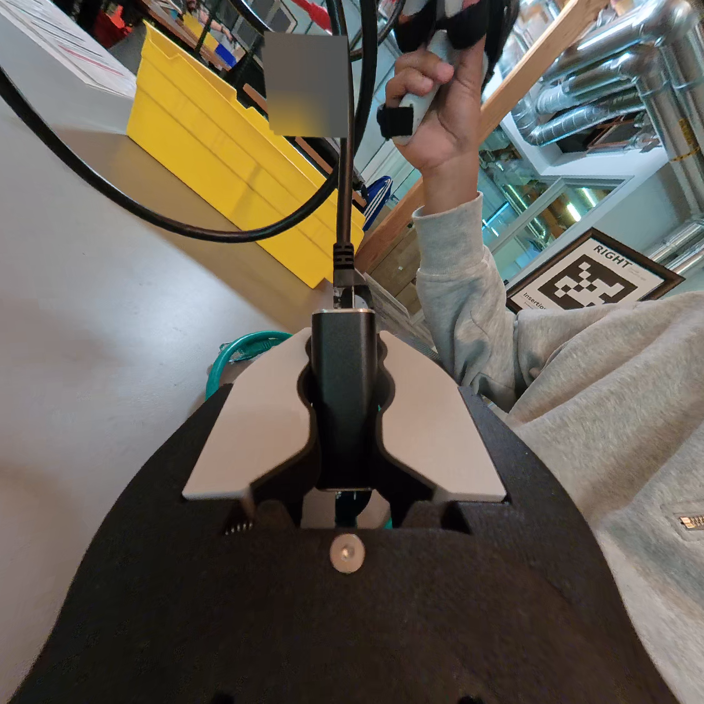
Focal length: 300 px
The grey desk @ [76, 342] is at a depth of 14.1 centimetres.
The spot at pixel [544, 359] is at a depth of 37.0 centimetres.
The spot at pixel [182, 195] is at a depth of 32.6 centimetres.
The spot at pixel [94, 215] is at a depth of 20.8 centimetres.
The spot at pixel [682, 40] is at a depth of 159.6 centimetres.
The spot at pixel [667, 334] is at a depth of 29.0 centimetres.
